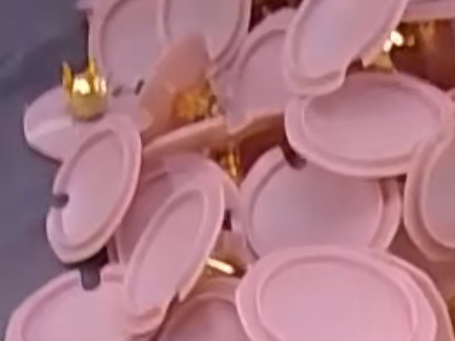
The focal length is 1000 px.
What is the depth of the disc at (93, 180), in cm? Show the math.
Edge pixels: (129, 116), (59, 259)
Physical span ~ 8.2 cm
Span in pixels = sqrt((129 - 59)**2 + (259 - 116)**2) = 159 px
Distance = focal length * physical span / span in pixels = 1000 * 8.2 / 159 = 51.6 cm
